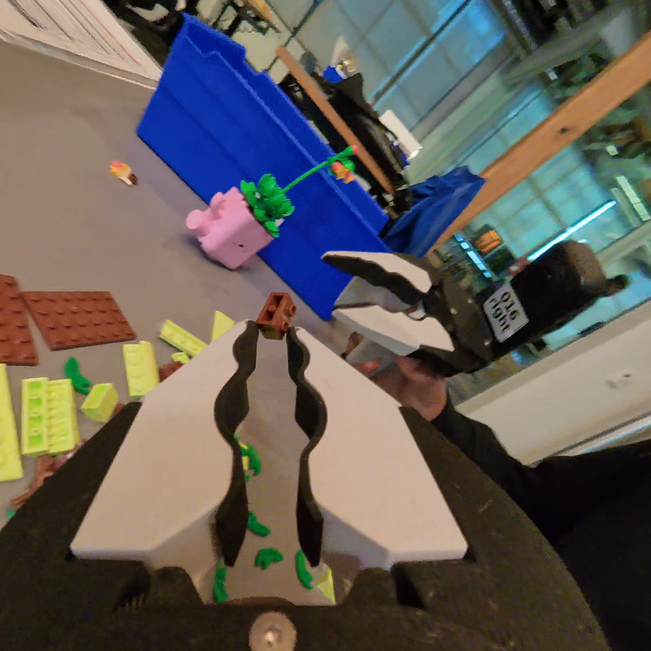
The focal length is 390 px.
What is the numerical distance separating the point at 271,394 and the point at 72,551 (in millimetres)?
226

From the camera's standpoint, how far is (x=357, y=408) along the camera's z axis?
95 millimetres

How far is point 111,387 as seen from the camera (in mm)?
167

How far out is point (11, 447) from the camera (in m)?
0.125

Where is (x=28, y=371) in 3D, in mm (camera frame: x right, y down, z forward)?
(-127, 20, 150)

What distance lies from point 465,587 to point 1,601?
0.225 ft

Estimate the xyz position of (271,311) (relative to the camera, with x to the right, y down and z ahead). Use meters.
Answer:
(-0.022, -0.004, 0.151)

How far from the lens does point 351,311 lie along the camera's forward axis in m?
0.247

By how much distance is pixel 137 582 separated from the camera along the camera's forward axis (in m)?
0.053

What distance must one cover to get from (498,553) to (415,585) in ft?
0.050

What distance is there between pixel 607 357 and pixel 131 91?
3246 millimetres

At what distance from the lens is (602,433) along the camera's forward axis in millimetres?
2973

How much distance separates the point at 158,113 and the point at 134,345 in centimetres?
25.8

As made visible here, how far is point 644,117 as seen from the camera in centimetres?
388.4

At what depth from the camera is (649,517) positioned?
33.4 cm

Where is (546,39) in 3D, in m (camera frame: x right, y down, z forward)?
(2.544, -3.332, 5.540)

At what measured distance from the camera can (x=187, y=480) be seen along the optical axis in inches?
2.76
